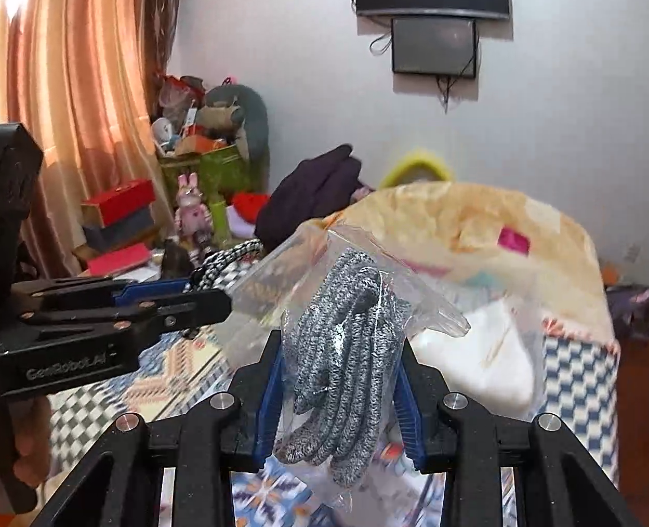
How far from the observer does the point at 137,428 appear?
0.062 m

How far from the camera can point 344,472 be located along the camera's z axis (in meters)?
0.087

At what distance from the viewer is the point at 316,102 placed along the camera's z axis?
63.29 inches

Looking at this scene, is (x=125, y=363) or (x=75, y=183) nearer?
(x=125, y=363)

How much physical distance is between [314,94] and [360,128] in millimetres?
328

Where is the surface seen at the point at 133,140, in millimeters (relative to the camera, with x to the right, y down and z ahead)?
(-1121, -713, 1538)

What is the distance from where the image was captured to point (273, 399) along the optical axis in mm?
84

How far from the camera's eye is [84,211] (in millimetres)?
963

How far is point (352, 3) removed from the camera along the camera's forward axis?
1241 mm

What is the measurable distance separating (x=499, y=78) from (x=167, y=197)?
1.882 metres

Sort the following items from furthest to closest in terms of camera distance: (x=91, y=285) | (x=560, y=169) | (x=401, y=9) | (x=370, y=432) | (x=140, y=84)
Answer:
1. (x=140, y=84)
2. (x=560, y=169)
3. (x=401, y=9)
4. (x=91, y=285)
5. (x=370, y=432)

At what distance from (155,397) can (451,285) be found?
43.1 centimetres

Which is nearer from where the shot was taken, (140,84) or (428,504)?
(428,504)

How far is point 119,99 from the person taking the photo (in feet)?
4.672

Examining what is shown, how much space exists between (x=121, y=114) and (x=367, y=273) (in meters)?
2.013

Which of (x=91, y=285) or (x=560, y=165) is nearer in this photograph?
(x=91, y=285)

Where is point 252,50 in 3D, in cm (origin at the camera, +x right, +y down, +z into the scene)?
(-44.0, -127.3, 159.0)

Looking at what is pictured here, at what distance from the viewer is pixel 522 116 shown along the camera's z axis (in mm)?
1177

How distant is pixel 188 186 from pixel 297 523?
3.788 feet

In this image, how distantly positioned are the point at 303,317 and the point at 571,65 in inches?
65.94

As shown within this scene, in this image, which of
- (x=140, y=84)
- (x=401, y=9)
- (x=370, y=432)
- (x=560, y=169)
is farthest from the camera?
(x=140, y=84)

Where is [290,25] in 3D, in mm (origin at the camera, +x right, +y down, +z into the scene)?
(-200, -1322, 1427)

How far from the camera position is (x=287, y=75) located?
1.591 m
